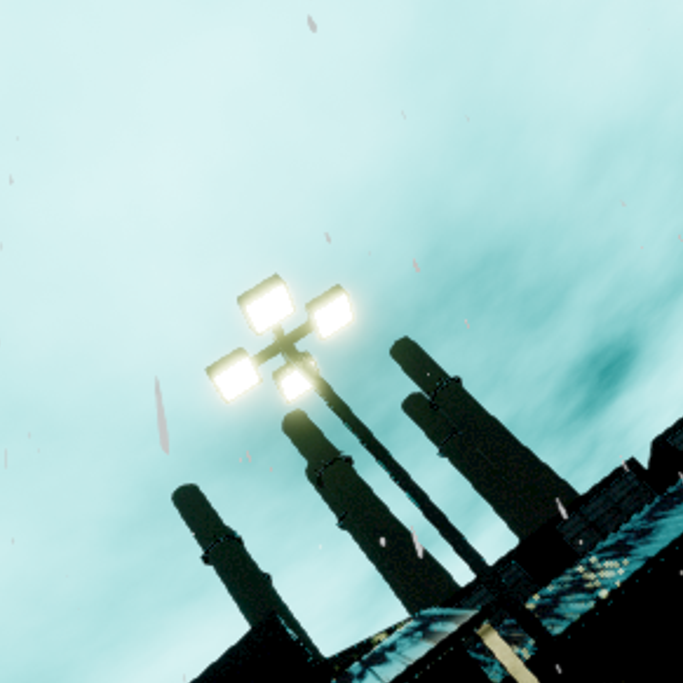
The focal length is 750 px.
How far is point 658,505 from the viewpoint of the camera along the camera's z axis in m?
23.0

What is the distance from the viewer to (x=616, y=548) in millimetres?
21407

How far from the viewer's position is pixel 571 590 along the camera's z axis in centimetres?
2019

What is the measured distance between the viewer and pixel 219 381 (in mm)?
11293

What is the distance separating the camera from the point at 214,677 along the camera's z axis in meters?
18.2

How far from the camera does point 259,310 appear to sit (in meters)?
10.9

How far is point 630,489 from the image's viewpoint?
28.2 m

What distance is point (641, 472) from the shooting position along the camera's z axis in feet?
92.9
